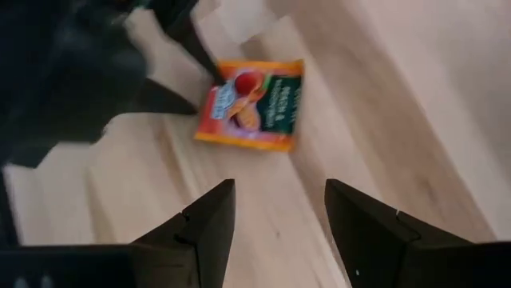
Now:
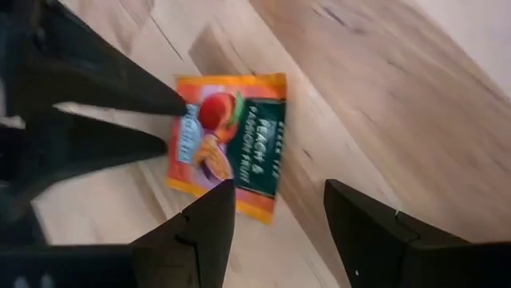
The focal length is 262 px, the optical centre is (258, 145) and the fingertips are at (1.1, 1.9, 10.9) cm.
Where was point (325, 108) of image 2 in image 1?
[332, 104]
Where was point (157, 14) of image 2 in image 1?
[219, 11]
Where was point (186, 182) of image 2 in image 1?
[217, 133]
